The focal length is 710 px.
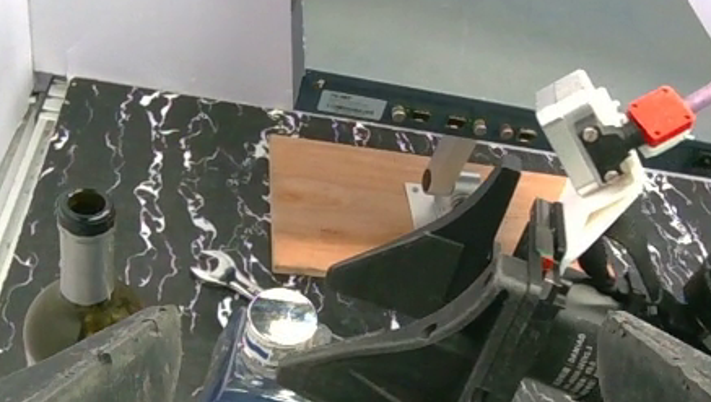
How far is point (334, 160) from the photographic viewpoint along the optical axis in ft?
2.967

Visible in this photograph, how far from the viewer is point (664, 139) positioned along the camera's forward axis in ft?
0.835

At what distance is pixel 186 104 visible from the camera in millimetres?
930

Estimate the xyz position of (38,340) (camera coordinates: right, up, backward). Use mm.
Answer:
(-189, -84, -427)

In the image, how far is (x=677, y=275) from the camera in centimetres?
93.4

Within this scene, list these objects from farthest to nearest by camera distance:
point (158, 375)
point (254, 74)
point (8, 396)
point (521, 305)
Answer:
point (254, 74) > point (521, 305) > point (158, 375) > point (8, 396)

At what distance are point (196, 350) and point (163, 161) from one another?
26.5 centimetres

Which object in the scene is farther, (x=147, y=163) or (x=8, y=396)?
(x=147, y=163)

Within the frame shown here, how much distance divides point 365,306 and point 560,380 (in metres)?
0.464

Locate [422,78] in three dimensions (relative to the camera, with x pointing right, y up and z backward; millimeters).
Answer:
(52, 92, -539)

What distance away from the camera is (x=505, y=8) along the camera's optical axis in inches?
25.21

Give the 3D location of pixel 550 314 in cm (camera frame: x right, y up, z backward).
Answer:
(7.8, -4.6, -27.5)

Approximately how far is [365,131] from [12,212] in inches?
17.98

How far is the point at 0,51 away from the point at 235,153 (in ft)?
0.895

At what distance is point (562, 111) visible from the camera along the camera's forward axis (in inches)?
10.78

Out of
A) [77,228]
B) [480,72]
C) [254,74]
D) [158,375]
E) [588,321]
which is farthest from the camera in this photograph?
[254,74]

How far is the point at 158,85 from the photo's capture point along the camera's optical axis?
0.943m

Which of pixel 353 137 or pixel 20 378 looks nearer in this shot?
pixel 20 378

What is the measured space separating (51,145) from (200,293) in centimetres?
26.3

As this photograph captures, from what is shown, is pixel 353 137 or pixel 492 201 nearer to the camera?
pixel 492 201

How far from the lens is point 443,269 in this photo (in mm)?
372

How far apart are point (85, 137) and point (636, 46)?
0.612 m

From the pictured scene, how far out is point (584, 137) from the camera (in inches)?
10.62
